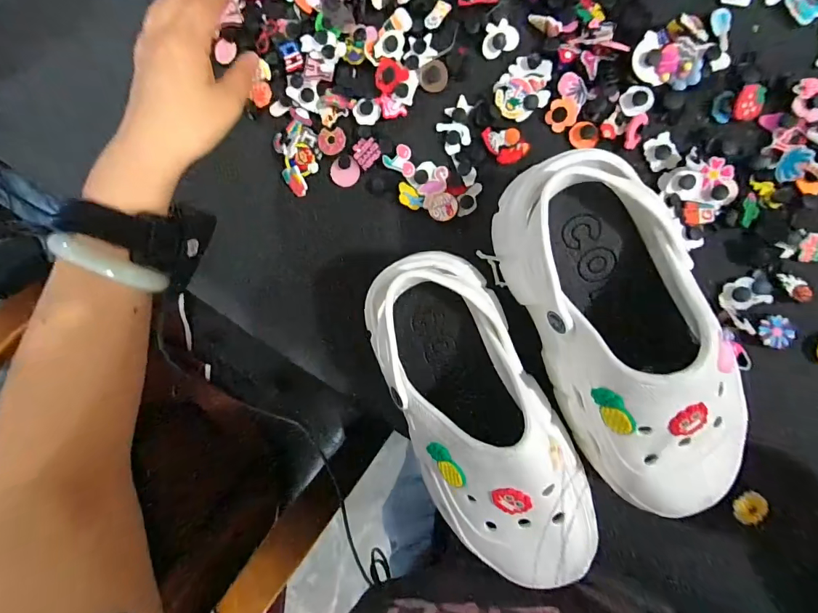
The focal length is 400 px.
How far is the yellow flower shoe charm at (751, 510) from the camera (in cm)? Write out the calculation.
Edge pixels: (732, 508), (769, 508)
Physical size ≈ 2.9 cm
Size in pixels = 769 - 732 = 37 px
Distance = focal length * physical size / size in pixels = 400 * 2.9 / 37 = 31.4 cm
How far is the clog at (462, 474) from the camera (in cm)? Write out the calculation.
Edge pixels: (405, 256), (558, 588)
Physical size ≈ 26.0 cm
Size in pixels = sqrt((558 - 405)^2 + (588 - 256)^2) = 366 px
Distance = focal length * physical size / size in pixels = 400 * 26.0 / 366 = 28.4 cm
